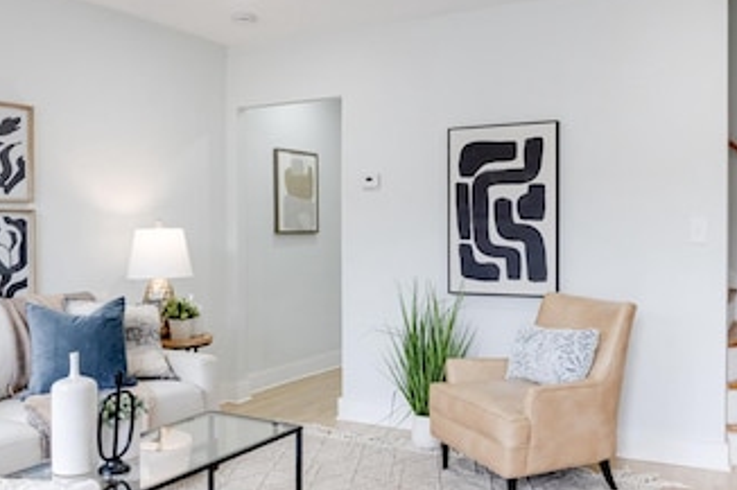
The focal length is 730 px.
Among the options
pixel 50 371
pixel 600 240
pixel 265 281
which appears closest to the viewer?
pixel 50 371

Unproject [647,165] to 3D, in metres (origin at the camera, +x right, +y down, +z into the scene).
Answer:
(1.48, -0.42, 3.82)

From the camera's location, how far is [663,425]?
12.5ft

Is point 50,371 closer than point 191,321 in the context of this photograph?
Yes

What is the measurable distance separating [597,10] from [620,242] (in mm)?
1274

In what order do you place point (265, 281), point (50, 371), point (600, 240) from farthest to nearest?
1. point (265, 281)
2. point (600, 240)
3. point (50, 371)

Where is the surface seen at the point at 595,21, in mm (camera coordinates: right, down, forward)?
(1246, -1224, 3936)

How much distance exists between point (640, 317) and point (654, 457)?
2.42 feet

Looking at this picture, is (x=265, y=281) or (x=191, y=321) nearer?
(x=191, y=321)

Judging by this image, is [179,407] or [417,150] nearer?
[179,407]

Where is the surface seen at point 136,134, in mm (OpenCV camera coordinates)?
(-1420, -684, 4547)

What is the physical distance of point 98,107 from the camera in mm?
4311

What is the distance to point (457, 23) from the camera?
4.34 m

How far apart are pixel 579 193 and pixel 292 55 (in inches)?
85.2

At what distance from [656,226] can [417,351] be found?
4.77ft

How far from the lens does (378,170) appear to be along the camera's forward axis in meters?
4.64

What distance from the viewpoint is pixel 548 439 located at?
3.14 m

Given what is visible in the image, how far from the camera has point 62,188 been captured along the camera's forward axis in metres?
4.12

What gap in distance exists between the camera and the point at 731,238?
14.9 ft

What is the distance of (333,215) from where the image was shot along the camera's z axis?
6288 millimetres

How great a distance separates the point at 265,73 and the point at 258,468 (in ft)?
8.82

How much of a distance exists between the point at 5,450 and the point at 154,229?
1.77 m

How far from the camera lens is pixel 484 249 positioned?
423 centimetres
